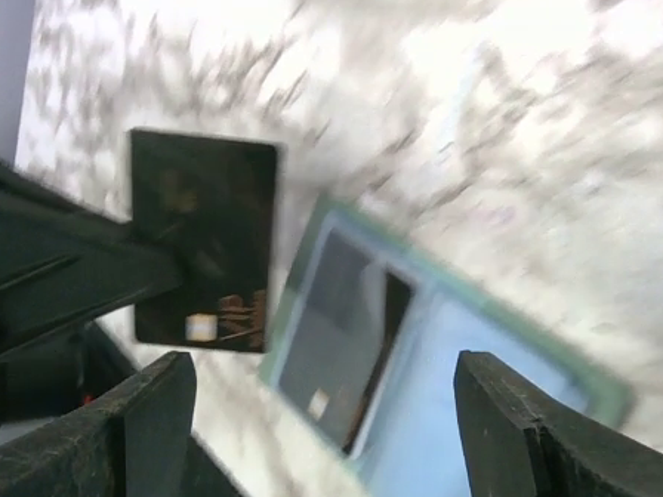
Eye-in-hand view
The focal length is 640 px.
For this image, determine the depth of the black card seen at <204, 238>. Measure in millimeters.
234 millimeters
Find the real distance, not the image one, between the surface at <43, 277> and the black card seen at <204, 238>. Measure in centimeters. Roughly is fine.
6 centimeters
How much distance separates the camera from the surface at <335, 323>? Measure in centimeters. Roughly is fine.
28 centimeters
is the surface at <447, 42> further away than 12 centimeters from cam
yes
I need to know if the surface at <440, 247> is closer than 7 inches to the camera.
no
